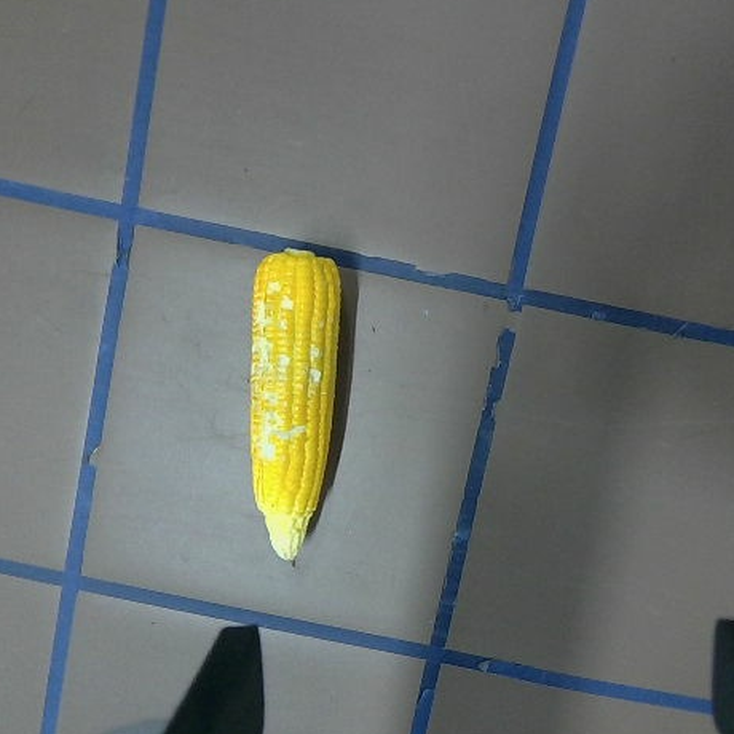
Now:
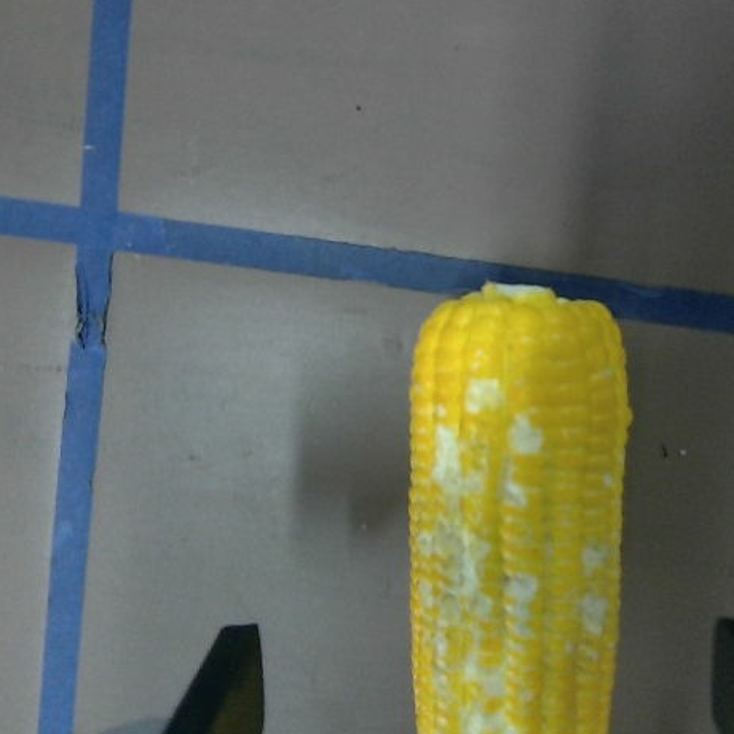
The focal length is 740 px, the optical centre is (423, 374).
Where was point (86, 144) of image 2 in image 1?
[126, 177]
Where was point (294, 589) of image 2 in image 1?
[206, 381]
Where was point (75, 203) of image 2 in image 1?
[119, 202]
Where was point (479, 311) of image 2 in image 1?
[275, 257]
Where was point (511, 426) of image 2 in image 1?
[282, 299]
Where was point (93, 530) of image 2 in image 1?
[117, 348]
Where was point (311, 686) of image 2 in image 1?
[211, 427]
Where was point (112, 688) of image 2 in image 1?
[120, 423]
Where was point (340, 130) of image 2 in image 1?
[236, 178]
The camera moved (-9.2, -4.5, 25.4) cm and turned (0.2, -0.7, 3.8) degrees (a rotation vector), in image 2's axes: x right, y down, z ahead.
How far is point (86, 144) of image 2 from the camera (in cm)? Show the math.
Same point in image 1: (126, 177)
Lens distortion: small
Corrected for the turn = (126, 177) rotated by (-0.2, 0.7, -3.8) degrees = (124, 200)
Shift in y = 200 - 144 = 56 px
Pixels from centre = 200 - 374 = -174 px
Depth = (focal length * move down - pixels from centre * move ahead) / shift = (740 * (-4.5) - (-174) * 25.4) / 56 = (-3330 - (-4419.6)) / 56 = 1089.6 / 56 = 19.5 cm
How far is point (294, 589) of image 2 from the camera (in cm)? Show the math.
Same point in image 1: (206, 381)
Lens distortion: small
Corrected for the turn = (206, 381) rotated by (-0.2, 0.7, -3.8) degrees = (217, 398)
Shift in y = 398 - 589 = -191 px
Pixels from centre = 398 - 374 = 24 px
Depth = (focal length * move down - pixels from centre * move ahead) / shift = (740 * (-4.5) - 24 * 25.4) / (-191) = (-3330 - 609.6) / (-191) = -3939.6 / (-191) = 20.6 cm
